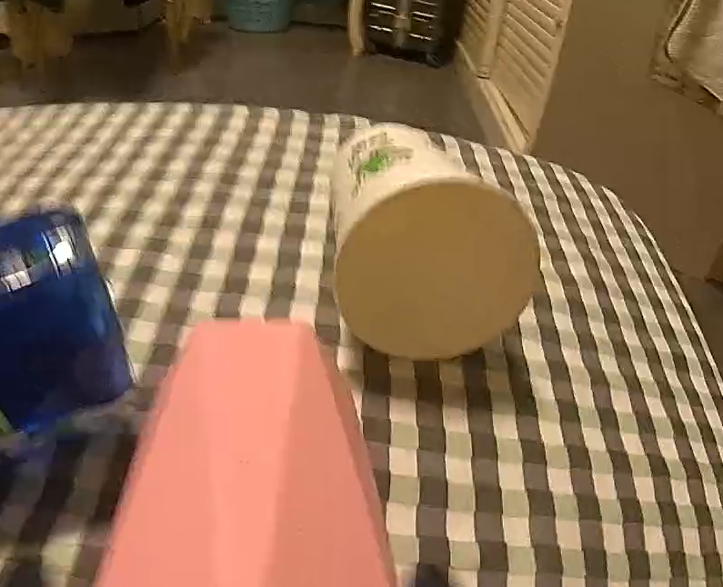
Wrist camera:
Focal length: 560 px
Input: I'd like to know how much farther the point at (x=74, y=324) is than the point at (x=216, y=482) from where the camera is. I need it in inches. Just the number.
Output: 1.2
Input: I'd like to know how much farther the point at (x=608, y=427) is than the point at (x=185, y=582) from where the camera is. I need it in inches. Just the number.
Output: 5.0
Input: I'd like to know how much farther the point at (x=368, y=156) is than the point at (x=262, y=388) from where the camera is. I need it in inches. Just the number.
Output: 3.6
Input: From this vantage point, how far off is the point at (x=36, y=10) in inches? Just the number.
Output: 57.2
